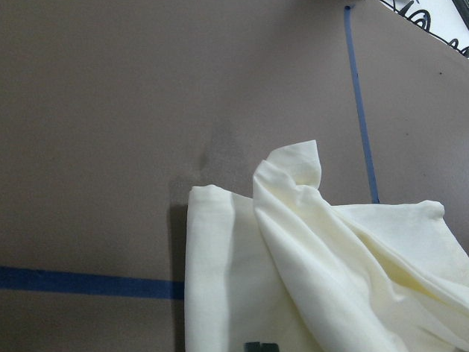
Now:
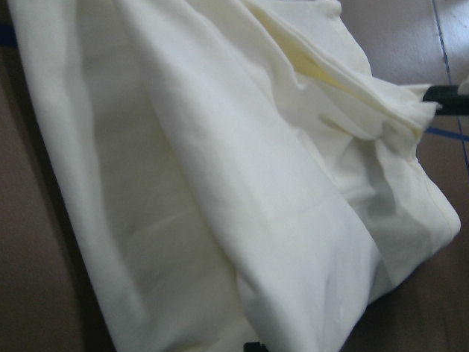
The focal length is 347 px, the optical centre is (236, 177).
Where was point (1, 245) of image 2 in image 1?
out of view
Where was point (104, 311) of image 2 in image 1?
out of view
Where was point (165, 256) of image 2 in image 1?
out of view
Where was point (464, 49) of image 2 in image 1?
out of view
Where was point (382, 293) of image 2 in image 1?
out of view
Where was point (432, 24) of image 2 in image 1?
out of view
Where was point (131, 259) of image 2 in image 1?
out of view
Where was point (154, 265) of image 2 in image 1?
out of view
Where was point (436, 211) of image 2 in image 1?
out of view
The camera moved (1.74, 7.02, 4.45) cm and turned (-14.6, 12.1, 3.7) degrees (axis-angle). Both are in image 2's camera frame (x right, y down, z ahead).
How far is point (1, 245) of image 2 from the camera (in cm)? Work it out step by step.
Same point in image 1: out of view, so can't triangulate
Depth ≈ 13.4 cm
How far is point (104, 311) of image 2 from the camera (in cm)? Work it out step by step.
Same point in image 1: out of view, so can't triangulate
Depth ≈ 14.7 cm
